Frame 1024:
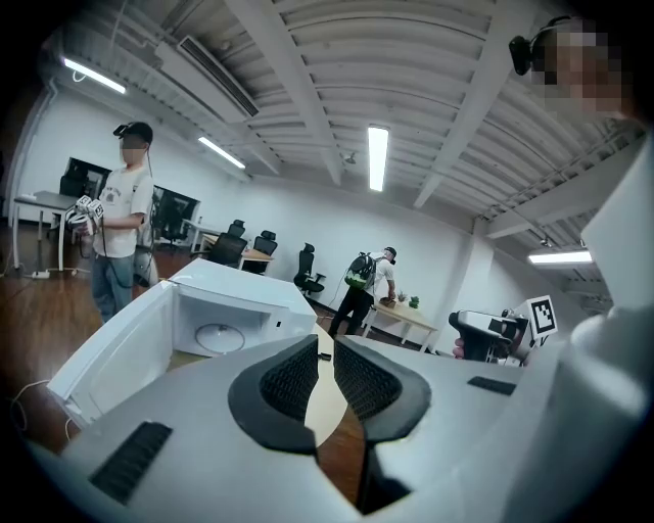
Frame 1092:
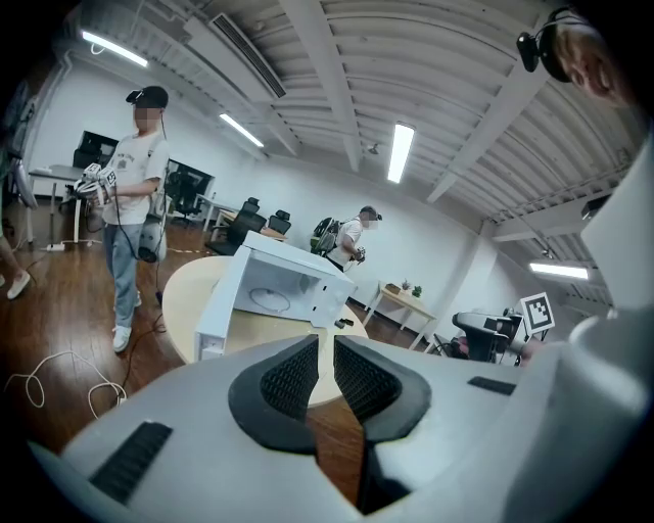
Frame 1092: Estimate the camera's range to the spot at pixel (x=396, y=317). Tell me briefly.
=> I'd say 3.16 metres.
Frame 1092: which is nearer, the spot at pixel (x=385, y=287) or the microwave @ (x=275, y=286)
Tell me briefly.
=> Closer: the microwave @ (x=275, y=286)
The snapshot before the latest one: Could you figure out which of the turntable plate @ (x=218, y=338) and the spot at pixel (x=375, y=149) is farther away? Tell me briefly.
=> The farther one is the spot at pixel (x=375, y=149).
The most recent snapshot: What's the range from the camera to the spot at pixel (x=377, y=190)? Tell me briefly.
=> The spot at pixel (x=377, y=190) sits about 3.12 metres away.
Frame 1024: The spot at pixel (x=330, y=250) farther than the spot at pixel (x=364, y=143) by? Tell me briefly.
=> Looks like 1.20 metres.
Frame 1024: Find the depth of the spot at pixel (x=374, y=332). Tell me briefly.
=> Approximately 2.98 metres.
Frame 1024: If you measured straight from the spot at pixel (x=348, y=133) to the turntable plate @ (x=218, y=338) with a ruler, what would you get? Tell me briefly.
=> Looks like 2.79 metres.
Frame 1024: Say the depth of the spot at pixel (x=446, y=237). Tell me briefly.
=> Somewhere near 2.69 metres.
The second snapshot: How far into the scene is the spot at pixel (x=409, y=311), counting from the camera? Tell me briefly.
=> The depth is 3.07 metres.
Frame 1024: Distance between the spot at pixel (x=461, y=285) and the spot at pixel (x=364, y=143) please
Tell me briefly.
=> The distance is about 3.06 metres.
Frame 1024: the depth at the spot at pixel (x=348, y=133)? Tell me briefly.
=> The depth is 1.97 metres.
